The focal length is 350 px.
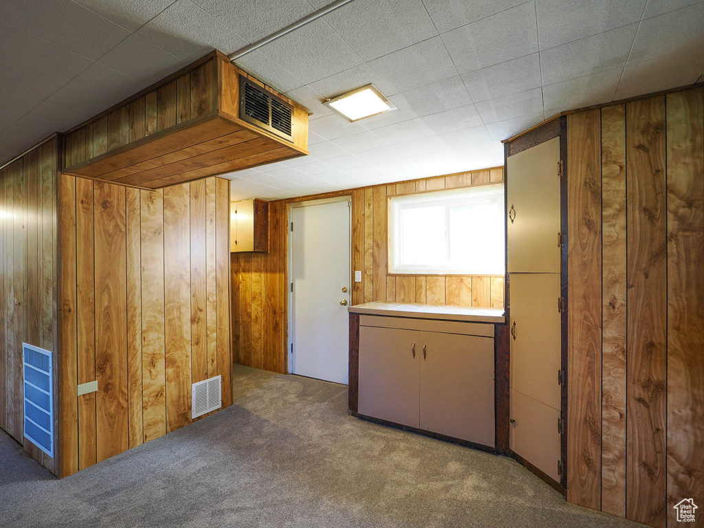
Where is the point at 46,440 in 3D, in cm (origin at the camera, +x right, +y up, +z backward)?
(-207, -119, -236)

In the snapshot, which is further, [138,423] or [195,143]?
[138,423]

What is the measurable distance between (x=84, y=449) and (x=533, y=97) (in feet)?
11.5

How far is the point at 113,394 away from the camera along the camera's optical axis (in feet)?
8.16

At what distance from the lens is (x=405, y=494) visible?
2051 mm

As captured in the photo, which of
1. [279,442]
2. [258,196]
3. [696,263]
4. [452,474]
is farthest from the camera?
[258,196]

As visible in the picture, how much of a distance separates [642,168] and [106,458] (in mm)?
3766

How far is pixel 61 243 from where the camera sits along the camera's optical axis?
87.4 inches

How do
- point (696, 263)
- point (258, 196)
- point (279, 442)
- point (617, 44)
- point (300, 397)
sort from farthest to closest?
point (258, 196) → point (300, 397) → point (279, 442) → point (696, 263) → point (617, 44)

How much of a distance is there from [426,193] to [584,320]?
6.39 feet

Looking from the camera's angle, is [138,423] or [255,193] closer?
[138,423]

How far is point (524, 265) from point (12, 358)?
13.2 ft

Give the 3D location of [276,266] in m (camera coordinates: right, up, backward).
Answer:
(-0.99, -0.03, -4.54)

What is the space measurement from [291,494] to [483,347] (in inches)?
62.7

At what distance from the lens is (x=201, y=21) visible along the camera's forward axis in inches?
48.9

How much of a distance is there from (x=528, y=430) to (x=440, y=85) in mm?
2182

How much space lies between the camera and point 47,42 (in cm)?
133

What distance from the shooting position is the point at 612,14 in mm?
1226

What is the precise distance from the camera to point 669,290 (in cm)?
175

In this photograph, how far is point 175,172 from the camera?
7.34 ft

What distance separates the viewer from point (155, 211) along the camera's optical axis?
2.78 metres

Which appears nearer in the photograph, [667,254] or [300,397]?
[667,254]

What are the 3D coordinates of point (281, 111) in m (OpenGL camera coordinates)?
(-0.35, 0.77, -1.75)
